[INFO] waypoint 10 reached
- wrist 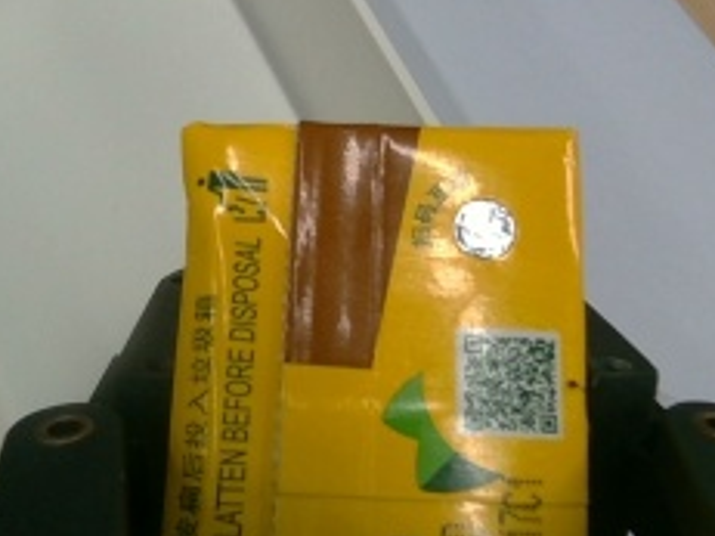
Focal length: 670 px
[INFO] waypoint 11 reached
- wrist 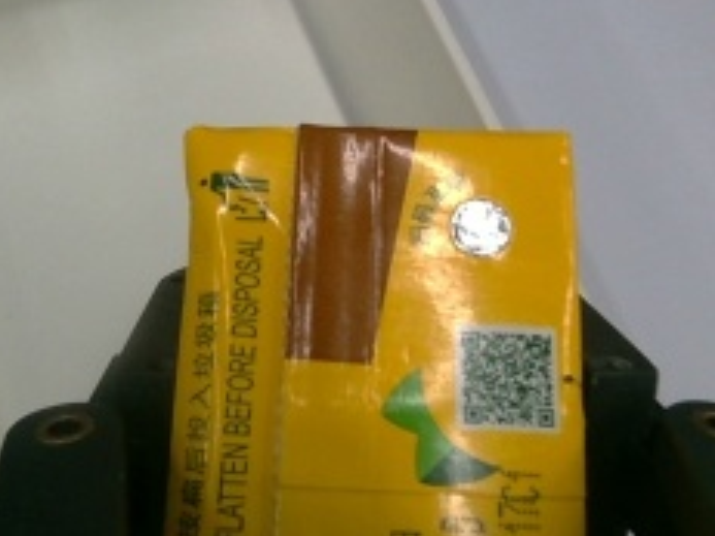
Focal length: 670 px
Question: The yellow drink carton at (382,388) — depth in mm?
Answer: 74

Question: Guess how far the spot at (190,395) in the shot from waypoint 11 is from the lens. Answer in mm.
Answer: 76

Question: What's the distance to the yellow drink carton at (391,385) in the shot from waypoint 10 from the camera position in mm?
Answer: 74

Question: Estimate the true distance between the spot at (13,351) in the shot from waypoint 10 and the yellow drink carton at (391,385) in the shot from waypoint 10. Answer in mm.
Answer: 247

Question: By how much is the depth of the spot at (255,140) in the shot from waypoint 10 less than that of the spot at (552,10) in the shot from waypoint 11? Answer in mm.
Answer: 258

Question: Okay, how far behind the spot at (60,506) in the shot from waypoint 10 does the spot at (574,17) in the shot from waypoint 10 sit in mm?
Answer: 303

